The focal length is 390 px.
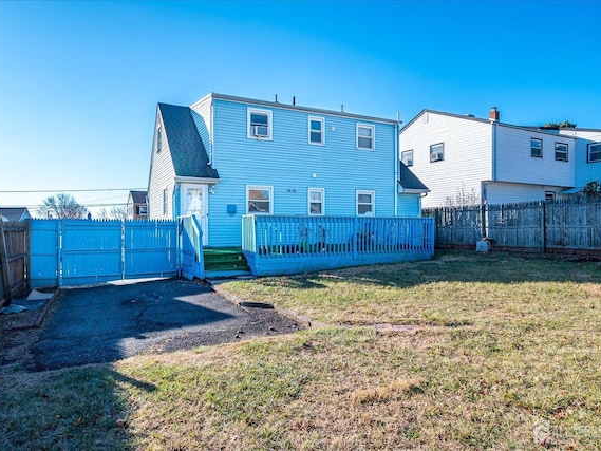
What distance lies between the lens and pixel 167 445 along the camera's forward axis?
2.54 metres

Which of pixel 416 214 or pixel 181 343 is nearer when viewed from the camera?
pixel 181 343

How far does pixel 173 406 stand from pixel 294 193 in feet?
40.7

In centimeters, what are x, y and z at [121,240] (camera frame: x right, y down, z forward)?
(-511, 42, 1118)

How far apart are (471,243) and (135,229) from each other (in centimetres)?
1284

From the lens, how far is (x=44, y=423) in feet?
9.38

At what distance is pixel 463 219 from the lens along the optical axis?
1650cm

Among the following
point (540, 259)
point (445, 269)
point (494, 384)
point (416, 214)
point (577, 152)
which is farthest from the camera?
point (577, 152)

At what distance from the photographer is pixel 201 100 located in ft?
47.7

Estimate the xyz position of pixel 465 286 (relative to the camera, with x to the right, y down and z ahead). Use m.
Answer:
(3.39, 1.26, 7.91)

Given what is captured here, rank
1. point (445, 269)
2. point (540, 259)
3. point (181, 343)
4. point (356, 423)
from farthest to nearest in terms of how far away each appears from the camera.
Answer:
1. point (540, 259)
2. point (445, 269)
3. point (181, 343)
4. point (356, 423)

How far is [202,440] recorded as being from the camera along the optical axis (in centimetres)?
258

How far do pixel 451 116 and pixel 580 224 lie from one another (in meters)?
11.4

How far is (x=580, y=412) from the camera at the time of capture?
2.75m

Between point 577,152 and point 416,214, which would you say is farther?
point 577,152

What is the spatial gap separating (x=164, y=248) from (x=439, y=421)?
10344 millimetres

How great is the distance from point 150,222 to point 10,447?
30.6 ft

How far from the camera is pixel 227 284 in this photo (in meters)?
9.07

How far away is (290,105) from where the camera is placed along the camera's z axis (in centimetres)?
1477

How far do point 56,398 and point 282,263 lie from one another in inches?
300

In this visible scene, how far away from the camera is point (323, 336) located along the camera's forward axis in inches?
187

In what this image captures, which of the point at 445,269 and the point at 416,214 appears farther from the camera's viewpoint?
the point at 416,214

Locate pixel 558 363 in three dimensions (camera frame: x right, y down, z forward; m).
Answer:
(2.43, 1.31, 3.61)
